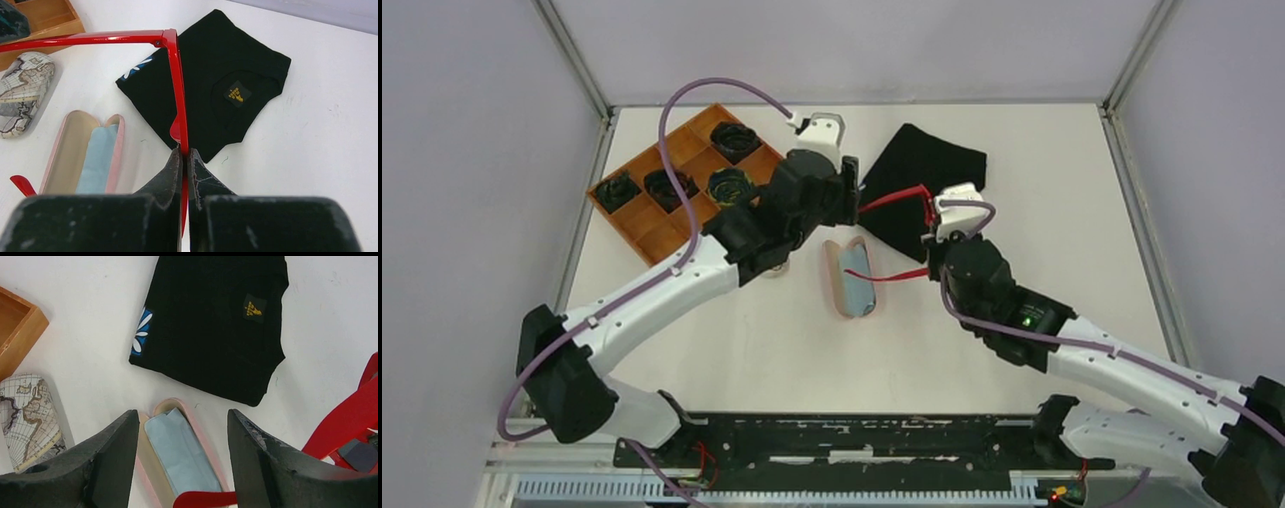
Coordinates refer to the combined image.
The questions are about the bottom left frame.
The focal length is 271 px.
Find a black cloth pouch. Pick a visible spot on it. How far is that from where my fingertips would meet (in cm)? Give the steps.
Where the fingertips would meet: pixel (181, 415), depth ≈ 14.9 cm
Black cloth pouch: pixel (216, 312), depth ≈ 41.3 cm
Forward = object depth - fingertip depth = 41.3 - 14.9 = 26.4 cm
Right of the fingertips ≈ 4.9 cm
Down from the fingertips ≈ -12.4 cm
Straight-line distance = √(forward² + right² + down²) = √(26.4² + 4.9² + (-12.4)²) = 29.6 cm
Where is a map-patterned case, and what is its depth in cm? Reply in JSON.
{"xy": [30, 418], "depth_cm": 32.1}
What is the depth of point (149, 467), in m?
0.33
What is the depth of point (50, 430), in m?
0.33
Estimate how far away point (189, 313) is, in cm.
40.3
